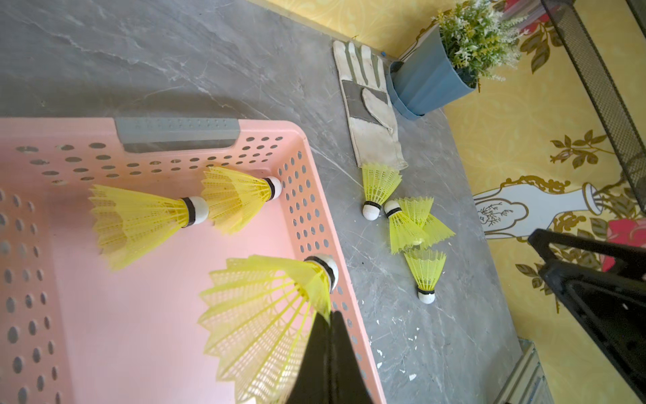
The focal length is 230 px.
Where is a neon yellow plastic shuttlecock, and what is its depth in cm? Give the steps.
Pixel: (236, 194)
Edges: (233, 232), (244, 173)
Span in the image = √((244 - 233)² + (232 - 173)²) = 60 px
Real span ≈ 5.6 cm
Depth = focal length × real span / span in the image = 230 × 5.6 / 60 = 21.5 cm
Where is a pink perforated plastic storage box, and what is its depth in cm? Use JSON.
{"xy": [104, 338], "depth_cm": 17.2}
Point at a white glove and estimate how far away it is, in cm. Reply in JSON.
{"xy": [362, 79], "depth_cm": 44.5}
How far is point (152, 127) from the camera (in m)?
0.15
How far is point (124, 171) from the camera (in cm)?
18.3
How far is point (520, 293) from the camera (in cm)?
58.6
